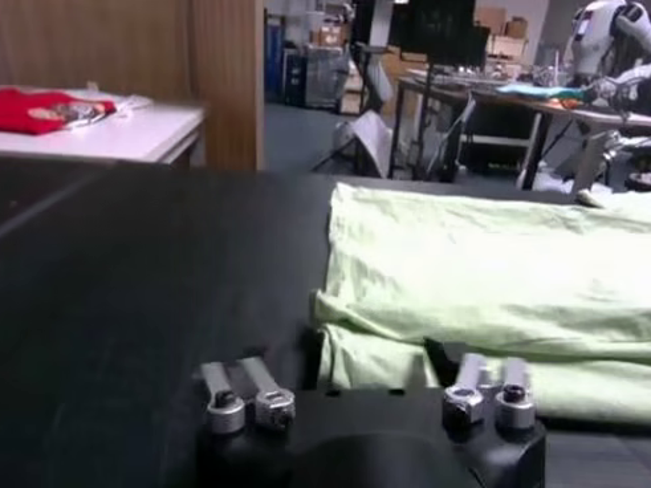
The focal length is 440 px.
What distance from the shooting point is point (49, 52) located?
3.834 ft

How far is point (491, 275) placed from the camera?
0.347m

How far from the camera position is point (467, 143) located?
3.944 metres

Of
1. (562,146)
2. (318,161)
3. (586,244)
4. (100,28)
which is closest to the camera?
(586,244)

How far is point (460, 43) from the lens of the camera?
1.996m

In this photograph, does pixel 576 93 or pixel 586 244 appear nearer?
pixel 586 244

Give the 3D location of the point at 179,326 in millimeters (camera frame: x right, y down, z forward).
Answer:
(-89, 50, 268)

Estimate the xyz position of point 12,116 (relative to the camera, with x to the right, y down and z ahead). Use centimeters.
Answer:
(-46.9, -19.2, 66.3)

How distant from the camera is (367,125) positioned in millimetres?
3276

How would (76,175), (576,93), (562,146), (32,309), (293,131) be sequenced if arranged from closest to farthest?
(32,309) → (76,175) → (576,93) → (562,146) → (293,131)

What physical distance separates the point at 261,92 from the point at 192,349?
2.594 ft

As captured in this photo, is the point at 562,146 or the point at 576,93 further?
the point at 562,146

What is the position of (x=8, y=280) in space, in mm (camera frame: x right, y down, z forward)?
(-214, 25, 299)

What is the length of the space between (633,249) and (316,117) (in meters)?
5.498

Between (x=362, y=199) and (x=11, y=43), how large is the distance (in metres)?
1.169

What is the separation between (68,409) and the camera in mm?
205

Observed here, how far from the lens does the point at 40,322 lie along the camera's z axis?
261 millimetres

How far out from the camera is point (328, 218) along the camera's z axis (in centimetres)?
43.8

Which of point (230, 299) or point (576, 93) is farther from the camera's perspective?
point (576, 93)

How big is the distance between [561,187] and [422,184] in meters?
2.422

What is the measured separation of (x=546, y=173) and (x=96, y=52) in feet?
8.868

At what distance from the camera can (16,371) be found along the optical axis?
0.223 m

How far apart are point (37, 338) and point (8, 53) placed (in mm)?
1237
